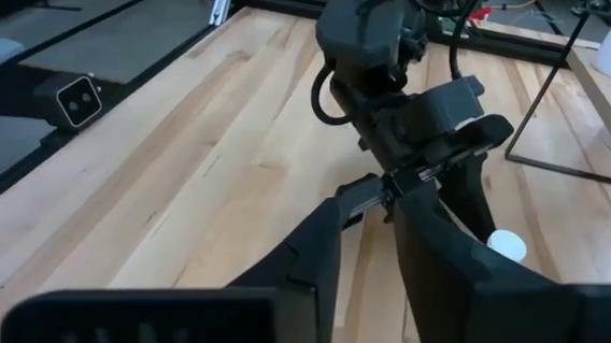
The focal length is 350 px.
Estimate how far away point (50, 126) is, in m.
0.378
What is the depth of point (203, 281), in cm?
27.4
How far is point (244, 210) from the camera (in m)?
0.329
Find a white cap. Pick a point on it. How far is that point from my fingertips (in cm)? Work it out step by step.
Where the fingertips would meet: at (375, 217), depth ≈ 10.9 cm
White cap: at (506, 243), depth ≈ 25.6 cm
Forward = object depth - fingertip depth = 25.6 - 10.9 = 14.7 cm
Right of the fingertips ≈ 11.1 cm
Down from the fingertips ≈ 4.5 cm
Distance = √(forward² + right² + down²) = √(14.7² + 11.1² + 4.5²) = 19.0 cm
